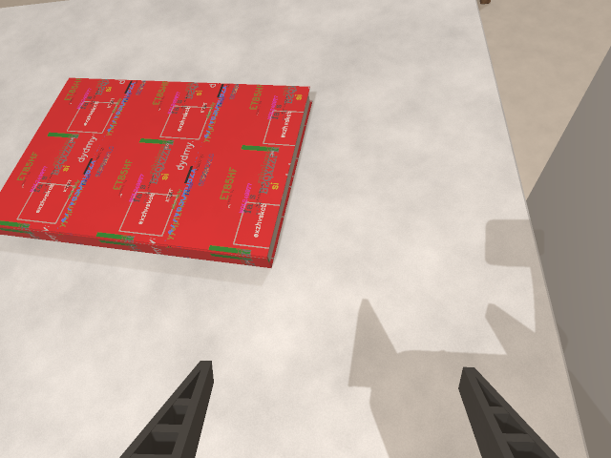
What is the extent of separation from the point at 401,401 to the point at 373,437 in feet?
0.090

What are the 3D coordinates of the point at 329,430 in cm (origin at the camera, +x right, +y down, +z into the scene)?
(1.5, 12.3, 27.2)

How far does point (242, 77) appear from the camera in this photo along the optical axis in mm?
436

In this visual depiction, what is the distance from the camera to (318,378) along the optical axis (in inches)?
11.34

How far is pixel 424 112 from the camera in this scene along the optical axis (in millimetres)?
384

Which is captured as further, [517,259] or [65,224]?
[65,224]

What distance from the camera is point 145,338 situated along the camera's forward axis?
12.50 inches

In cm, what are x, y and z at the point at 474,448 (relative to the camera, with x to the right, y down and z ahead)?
(9.8, 12.7, 25.7)

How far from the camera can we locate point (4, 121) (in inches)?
17.78

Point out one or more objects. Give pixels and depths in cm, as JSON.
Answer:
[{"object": "book", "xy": [161, 169], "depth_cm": 36.9}]

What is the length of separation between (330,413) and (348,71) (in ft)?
0.991

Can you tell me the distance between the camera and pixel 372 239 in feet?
1.088

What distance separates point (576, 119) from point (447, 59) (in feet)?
1.329

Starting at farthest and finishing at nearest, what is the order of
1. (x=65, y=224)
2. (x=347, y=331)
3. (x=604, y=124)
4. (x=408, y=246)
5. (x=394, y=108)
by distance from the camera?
(x=604, y=124), (x=394, y=108), (x=65, y=224), (x=408, y=246), (x=347, y=331)

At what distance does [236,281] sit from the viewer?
33.0cm

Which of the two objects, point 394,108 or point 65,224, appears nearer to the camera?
point 65,224

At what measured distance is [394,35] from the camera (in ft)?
1.431

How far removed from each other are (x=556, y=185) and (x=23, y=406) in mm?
809
